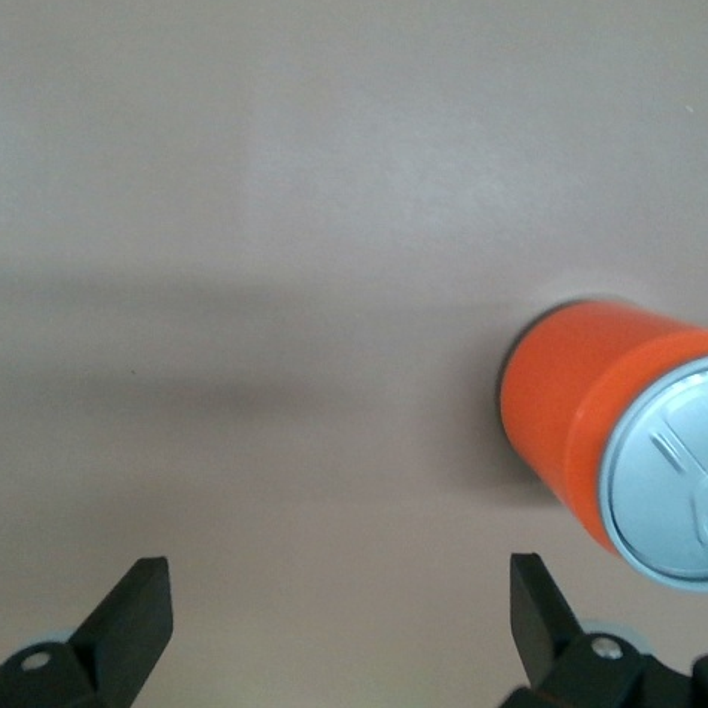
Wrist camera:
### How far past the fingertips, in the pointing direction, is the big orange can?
197 mm

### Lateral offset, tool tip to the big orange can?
right: 212 mm

